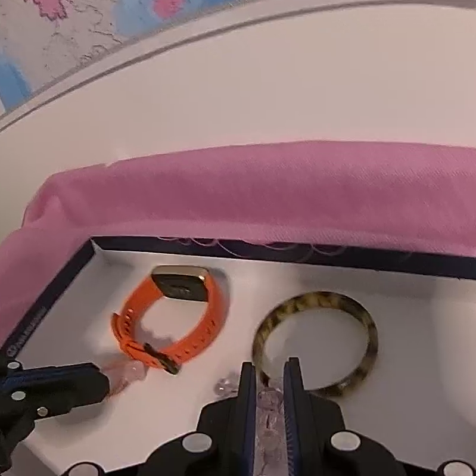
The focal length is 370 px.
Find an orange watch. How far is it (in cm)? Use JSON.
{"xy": [190, 283], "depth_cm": 21.4}
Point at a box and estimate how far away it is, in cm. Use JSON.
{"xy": [451, 382], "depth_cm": 14.4}
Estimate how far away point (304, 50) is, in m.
0.202
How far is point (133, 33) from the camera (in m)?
0.235
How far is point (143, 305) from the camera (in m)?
0.227
